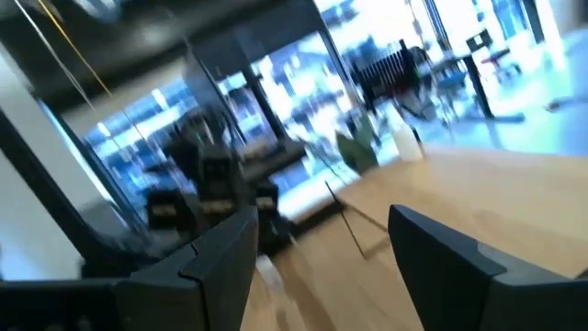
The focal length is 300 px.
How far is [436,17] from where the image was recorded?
351.9 centimetres

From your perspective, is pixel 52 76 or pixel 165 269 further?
pixel 52 76

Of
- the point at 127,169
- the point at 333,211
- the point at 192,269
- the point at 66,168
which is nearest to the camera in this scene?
the point at 192,269

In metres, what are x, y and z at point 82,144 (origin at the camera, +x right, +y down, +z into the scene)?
(-2.321, -0.229, 3.131)

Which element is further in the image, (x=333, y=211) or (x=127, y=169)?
(x=127, y=169)

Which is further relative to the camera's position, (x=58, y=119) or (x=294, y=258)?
(x=58, y=119)

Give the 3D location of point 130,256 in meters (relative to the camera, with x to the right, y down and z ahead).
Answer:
(-0.400, 0.211, 0.692)

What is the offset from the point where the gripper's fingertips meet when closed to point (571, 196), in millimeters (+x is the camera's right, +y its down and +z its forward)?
(237, 9, 159)

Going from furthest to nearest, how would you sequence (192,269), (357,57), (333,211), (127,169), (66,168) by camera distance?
1. (357,57)
2. (127,169)
3. (66,168)
4. (333,211)
5. (192,269)

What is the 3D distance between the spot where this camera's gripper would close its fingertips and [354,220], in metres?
0.646

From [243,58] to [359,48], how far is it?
1.368m

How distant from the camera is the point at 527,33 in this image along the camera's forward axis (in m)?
3.738

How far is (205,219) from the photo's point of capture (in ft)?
1.360

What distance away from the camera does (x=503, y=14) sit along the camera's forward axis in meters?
3.630

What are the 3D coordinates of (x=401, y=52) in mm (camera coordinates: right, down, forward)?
(1025, -1149, 2994)

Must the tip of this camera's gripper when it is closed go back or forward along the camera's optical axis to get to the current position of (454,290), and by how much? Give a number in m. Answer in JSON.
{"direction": "back", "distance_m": 0.040}

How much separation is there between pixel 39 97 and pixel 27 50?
1.481ft

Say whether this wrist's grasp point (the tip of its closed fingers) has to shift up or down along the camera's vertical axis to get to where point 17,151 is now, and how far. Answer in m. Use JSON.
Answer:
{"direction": "up", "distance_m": 0.049}

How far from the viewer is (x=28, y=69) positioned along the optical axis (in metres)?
2.891

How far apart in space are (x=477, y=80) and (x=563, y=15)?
6.527 ft

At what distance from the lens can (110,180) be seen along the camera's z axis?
3.245m

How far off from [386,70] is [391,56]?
0.470 ft

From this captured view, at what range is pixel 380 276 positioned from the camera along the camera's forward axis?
1.670 ft

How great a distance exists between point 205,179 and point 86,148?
11.405ft

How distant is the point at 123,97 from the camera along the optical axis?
3156 millimetres

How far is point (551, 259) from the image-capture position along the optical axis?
0.726 ft

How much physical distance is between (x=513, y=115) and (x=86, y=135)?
14.021 feet
